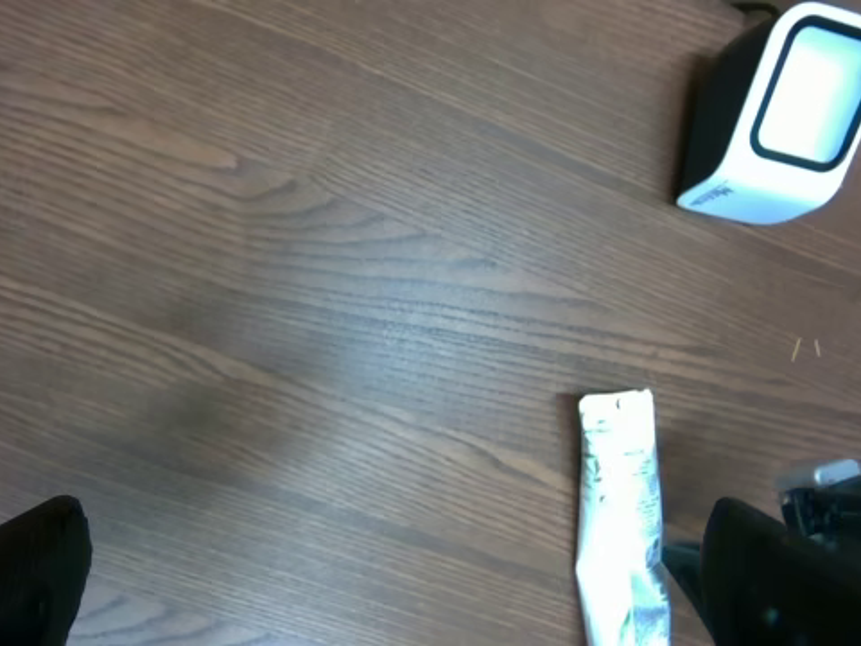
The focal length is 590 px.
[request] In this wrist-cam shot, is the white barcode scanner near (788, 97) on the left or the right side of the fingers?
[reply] right
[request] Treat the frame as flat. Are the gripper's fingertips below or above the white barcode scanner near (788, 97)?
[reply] below
